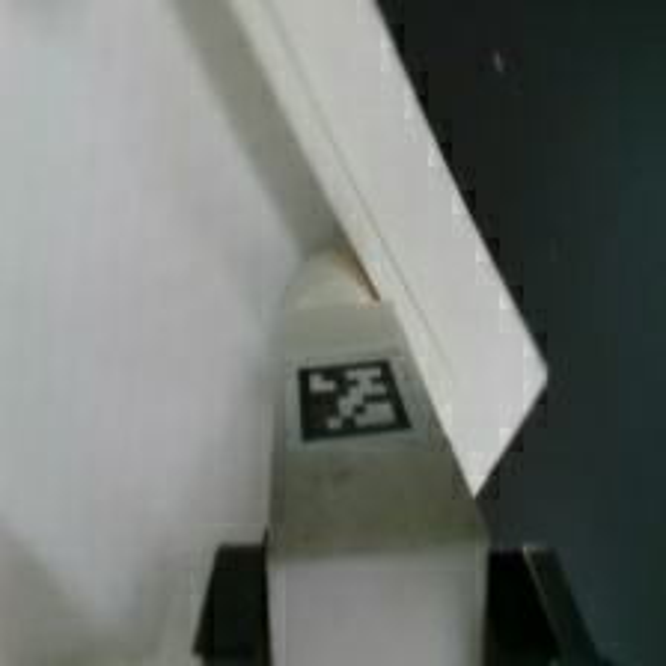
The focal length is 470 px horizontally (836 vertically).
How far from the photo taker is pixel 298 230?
0.15 metres

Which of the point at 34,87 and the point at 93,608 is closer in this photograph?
the point at 34,87

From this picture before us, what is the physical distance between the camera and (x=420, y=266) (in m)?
0.13

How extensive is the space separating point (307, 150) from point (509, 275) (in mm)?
79

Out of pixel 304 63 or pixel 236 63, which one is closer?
pixel 304 63

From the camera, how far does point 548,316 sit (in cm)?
16.5

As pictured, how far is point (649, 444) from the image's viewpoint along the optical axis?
17.6 centimetres

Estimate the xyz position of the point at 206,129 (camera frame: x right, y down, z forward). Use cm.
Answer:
(-4.0, -3.4, 14.3)

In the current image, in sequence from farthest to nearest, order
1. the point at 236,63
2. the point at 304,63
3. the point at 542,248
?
the point at 542,248 > the point at 236,63 > the point at 304,63

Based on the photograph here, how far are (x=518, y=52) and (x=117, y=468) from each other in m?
0.15

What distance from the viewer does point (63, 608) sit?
0.16 meters

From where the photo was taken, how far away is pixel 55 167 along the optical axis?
5.55 inches

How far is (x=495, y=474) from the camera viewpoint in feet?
0.56

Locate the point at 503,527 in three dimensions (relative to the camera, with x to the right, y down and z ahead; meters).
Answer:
(0.062, 0.042, 0.176)

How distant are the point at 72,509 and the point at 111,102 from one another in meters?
0.08

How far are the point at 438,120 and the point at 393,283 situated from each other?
0.04 meters

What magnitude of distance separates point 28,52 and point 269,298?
80mm

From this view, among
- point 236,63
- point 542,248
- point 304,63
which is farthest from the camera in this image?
point 542,248

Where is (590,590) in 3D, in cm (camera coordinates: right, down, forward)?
(9.8, 5.7, 18.3)

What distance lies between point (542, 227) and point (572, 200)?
1.1 centimetres

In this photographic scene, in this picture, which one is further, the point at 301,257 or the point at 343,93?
the point at 301,257

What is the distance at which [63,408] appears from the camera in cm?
15.3

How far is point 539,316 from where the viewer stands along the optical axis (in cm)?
16.5
